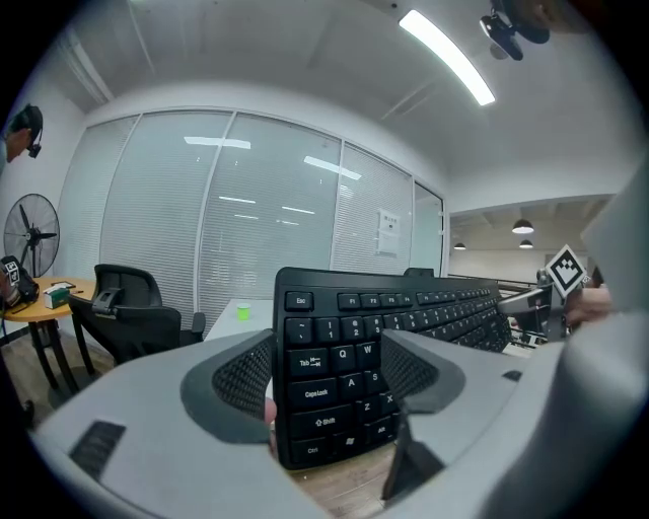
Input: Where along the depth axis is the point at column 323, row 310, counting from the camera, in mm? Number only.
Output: 96
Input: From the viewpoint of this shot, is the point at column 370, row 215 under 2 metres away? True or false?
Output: true
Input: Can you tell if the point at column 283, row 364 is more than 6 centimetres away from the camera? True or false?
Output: true
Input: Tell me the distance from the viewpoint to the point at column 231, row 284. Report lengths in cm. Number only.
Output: 101.4
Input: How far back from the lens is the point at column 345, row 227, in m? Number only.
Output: 1.338
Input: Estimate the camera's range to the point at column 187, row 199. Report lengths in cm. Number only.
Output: 83.9
